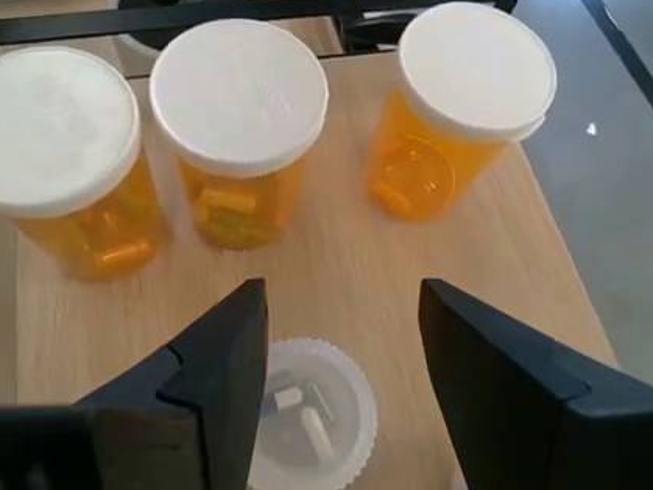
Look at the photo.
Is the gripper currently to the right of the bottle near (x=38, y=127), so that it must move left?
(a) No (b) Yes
(b)
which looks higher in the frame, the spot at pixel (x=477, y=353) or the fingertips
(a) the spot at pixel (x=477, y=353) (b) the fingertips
(b)
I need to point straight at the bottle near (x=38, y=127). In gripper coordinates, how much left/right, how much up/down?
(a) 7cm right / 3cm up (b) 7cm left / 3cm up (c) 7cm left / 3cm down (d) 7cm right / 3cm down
(b)
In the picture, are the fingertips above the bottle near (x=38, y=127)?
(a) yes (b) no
(b)
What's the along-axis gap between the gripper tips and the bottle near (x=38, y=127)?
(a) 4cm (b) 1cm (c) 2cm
(c)
